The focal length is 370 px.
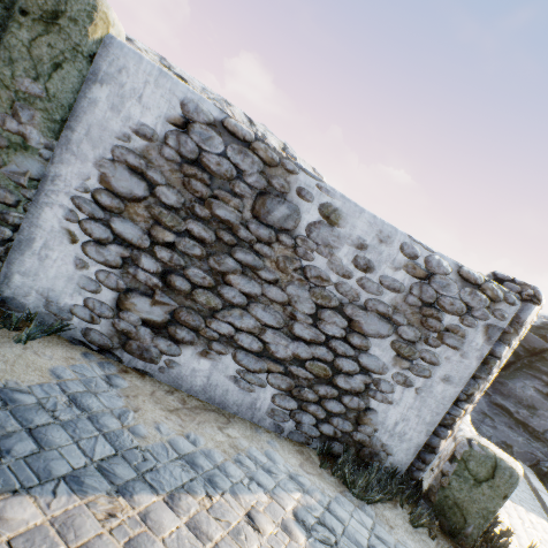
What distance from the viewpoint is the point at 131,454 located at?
2.92 m

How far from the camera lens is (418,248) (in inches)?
173

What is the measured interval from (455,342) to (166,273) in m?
3.64

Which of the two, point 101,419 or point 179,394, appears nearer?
point 101,419

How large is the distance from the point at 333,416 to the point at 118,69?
452cm

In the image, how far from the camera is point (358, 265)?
435 cm

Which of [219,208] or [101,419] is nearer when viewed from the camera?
[101,419]

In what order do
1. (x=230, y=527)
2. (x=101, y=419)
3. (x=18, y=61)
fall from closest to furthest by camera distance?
(x=230, y=527) < (x=101, y=419) < (x=18, y=61)

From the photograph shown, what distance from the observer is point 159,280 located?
411cm

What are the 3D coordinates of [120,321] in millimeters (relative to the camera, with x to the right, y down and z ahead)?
(-1729, 552, 4121)

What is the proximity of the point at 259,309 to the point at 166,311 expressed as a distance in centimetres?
106

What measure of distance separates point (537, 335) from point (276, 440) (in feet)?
43.3

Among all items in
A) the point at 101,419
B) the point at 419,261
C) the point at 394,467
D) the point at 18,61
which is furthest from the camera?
the point at 394,467

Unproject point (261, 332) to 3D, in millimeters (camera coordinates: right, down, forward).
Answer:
(-142, 703, 4322)

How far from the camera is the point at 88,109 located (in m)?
3.80

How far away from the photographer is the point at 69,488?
234 cm

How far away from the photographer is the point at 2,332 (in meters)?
3.60

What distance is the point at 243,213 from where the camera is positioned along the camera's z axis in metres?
4.12

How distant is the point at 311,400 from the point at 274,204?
2.43 m

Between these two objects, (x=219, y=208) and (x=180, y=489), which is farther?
(x=219, y=208)

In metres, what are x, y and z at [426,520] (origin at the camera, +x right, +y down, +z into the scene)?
(1.78, 2.89, 4.05)

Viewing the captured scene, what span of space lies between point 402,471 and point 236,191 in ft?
14.0

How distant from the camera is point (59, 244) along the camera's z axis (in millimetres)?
3939
